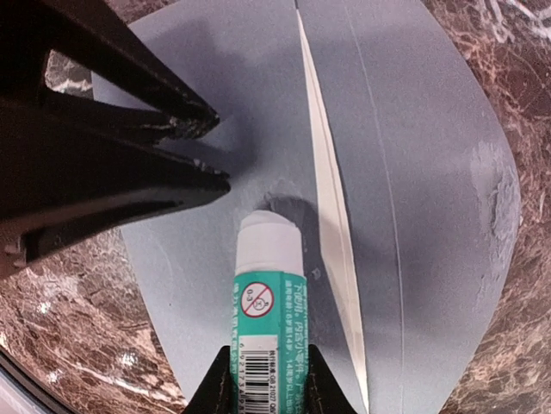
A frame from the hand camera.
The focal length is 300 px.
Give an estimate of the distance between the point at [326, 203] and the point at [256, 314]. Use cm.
4.6 cm.
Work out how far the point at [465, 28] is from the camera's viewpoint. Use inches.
3.2 in.
